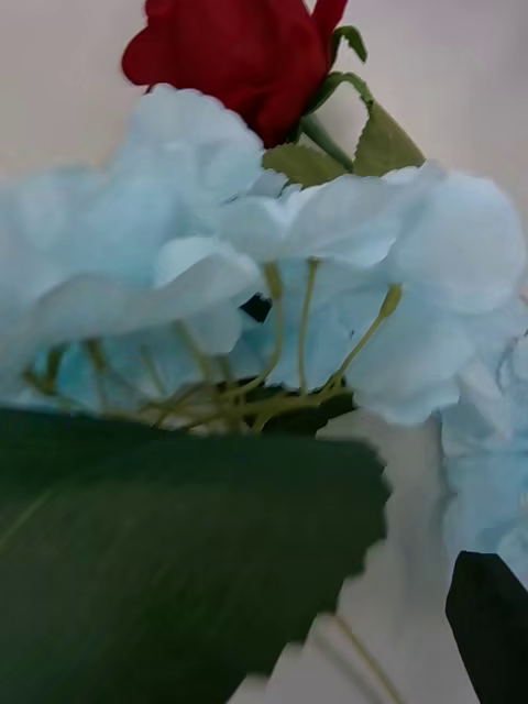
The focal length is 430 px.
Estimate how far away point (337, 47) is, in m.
0.17
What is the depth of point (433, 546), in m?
0.19
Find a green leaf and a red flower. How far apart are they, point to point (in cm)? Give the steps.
Green leaf: at (307, 167), depth: about 15.1 cm
Red flower: at (268, 64), depth: about 13.7 cm
Gap across the image: about 3.1 cm
Depth gap = 15.1 - 13.7 = 1.4 cm
Distance = sqrt(gap across the image^2 + depth gap^2) = sqrt(3.1^2 + 1.4^2) = 3.4 cm
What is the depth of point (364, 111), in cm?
21.7
